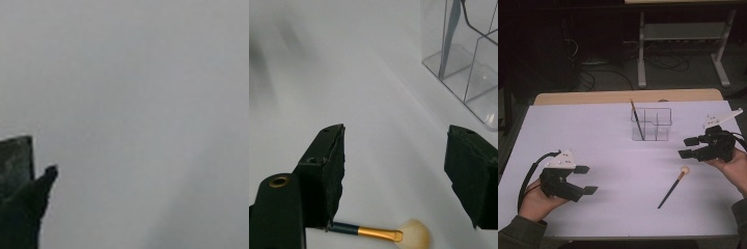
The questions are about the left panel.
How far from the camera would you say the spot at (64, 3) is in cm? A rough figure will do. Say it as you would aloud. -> twenty-five centimetres
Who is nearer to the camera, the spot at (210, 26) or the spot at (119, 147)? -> the spot at (119, 147)
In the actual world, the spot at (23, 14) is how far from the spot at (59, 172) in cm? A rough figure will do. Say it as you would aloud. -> eight centimetres
